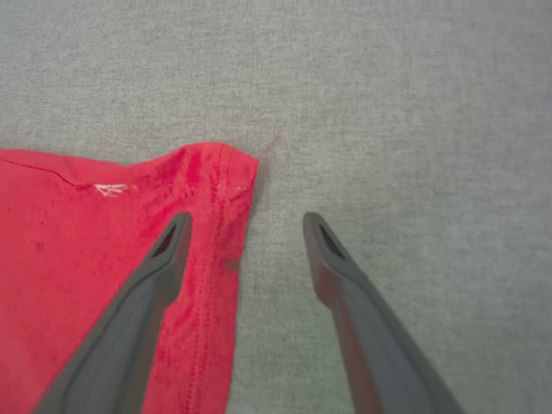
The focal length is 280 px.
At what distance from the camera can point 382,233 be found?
0.435 feet

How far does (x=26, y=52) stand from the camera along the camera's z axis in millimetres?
176

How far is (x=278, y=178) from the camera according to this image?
13.9cm

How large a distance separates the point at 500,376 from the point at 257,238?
0.381 ft

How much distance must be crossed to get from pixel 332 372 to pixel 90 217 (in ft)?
0.47

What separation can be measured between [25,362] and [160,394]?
76mm

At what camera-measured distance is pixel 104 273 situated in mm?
135

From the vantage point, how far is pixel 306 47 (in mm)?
155

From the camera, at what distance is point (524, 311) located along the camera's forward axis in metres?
0.12

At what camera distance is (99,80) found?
0.16 metres

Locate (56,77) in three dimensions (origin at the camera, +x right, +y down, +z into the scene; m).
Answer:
(-0.145, -0.086, 0.167)

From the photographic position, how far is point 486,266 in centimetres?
12.9

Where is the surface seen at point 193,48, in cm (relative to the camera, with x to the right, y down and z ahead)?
(-4.9, -9.5, 16.1)

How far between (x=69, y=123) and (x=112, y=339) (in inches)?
6.14

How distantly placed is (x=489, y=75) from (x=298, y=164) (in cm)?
10.4

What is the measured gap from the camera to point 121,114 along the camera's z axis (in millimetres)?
154

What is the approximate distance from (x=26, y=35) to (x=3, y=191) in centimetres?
12.5

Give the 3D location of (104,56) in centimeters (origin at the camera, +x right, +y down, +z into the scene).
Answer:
(-11.1, -9.8, 16.6)
